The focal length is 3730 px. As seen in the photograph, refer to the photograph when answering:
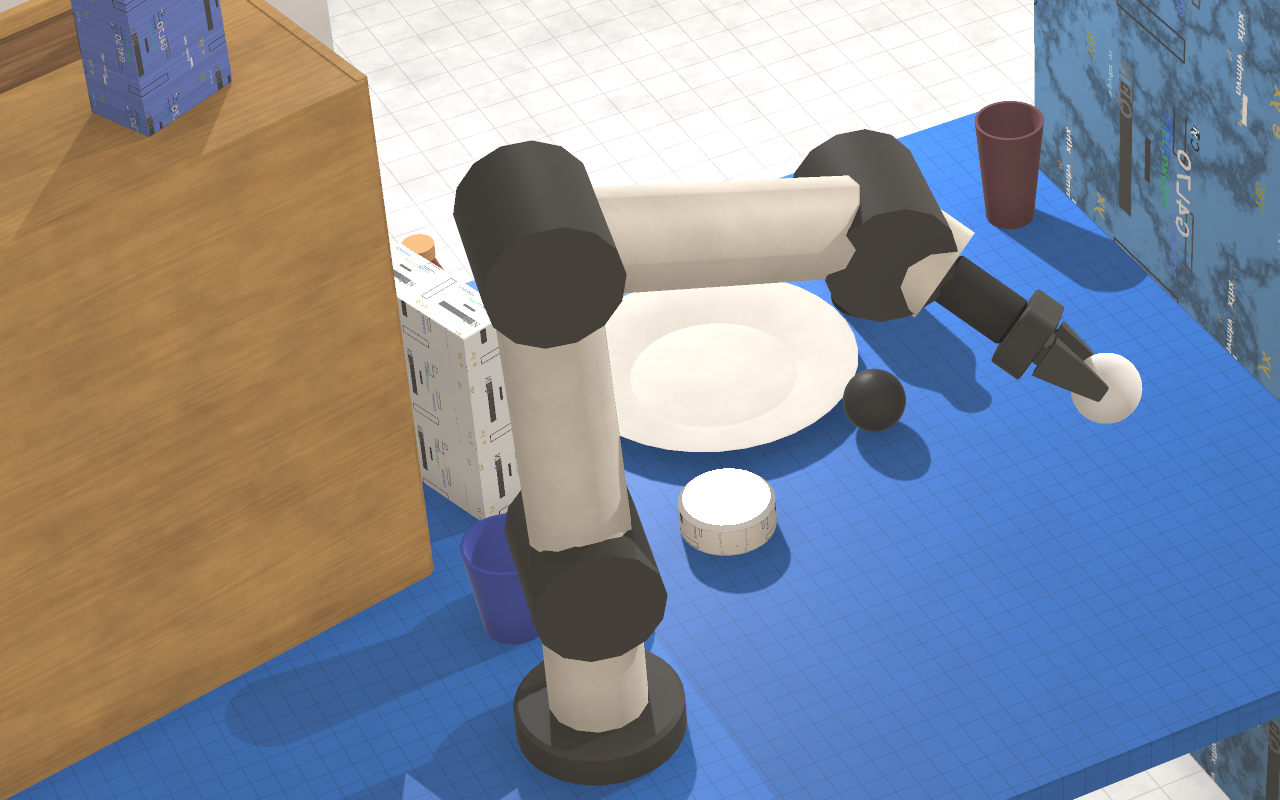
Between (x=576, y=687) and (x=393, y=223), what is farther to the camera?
(x=393, y=223)

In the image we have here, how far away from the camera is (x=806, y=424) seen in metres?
3.337

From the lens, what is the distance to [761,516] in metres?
3.222

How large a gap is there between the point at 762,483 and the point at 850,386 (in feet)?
0.463

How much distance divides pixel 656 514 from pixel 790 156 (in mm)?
1649

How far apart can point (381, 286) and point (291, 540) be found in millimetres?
237

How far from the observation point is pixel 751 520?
3217 millimetres

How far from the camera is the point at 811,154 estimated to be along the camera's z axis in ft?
9.833

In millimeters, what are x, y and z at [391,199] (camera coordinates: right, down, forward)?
(-323, -261, 4855)

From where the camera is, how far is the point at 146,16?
2.831m

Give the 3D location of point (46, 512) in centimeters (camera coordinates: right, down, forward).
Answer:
(-46.7, 8.8, 293.6)

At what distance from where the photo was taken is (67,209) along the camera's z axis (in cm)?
281.4

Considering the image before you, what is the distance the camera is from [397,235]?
479.0cm

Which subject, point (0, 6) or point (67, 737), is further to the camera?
point (0, 6)

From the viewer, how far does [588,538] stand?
9.497ft

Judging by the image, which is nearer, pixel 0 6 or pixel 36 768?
pixel 36 768

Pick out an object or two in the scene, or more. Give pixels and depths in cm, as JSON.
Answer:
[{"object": "plate", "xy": [726, 365], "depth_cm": 343.9}, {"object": "can", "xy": [727, 512], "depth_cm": 322.6}]

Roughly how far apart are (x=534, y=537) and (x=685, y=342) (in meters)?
0.590
